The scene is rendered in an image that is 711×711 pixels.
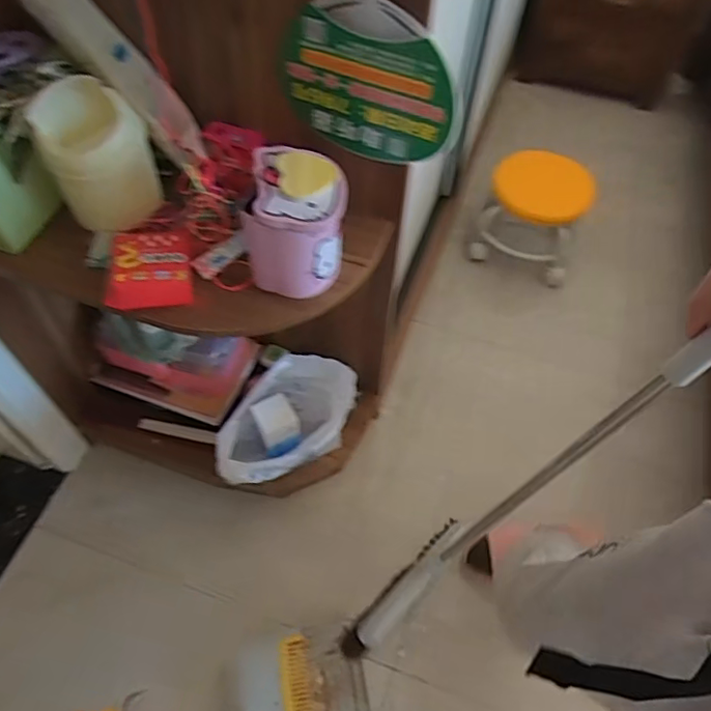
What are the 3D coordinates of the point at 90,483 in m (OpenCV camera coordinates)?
(-0.607, 0.294, 1.371)

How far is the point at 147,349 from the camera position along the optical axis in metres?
1.149

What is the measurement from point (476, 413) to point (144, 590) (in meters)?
0.832

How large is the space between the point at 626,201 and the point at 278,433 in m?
1.308

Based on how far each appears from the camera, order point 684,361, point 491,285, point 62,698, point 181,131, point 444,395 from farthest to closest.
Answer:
point 491,285 > point 444,395 > point 62,698 > point 181,131 > point 684,361

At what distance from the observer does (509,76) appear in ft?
6.816

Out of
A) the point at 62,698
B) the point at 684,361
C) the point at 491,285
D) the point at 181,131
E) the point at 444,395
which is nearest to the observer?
the point at 684,361

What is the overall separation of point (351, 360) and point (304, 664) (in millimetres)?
603

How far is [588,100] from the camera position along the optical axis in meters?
2.101

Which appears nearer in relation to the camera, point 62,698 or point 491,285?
point 62,698

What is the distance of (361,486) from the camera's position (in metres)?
1.325

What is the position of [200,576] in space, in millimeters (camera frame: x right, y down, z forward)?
(-315, 450, 1217)

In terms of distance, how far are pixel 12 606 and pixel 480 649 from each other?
93.3 centimetres

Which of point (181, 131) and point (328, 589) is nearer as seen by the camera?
point (181, 131)

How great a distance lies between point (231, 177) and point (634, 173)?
4.683ft

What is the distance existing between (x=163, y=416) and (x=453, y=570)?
0.680m

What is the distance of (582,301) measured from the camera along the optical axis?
5.400ft

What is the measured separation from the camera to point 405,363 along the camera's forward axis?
59.90 inches

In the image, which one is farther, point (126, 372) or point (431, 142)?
point (126, 372)

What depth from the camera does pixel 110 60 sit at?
2.592 ft

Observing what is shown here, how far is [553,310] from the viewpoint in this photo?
1.624 m

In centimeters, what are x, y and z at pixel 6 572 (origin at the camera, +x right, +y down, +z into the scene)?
(-71.5, 44.5, 122.5)

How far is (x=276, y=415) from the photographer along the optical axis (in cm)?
110.2
